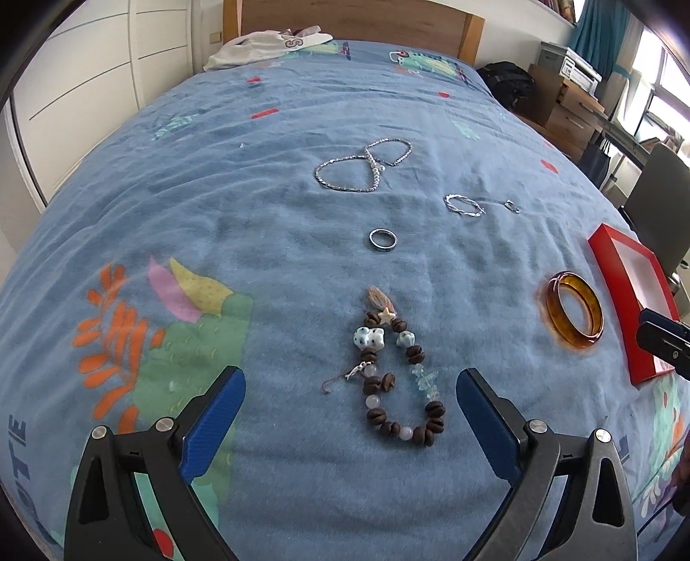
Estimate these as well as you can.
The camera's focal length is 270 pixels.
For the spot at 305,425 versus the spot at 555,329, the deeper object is the spot at 555,329.
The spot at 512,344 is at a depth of 160 millimetres.
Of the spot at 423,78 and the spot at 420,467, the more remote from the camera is the spot at 423,78.
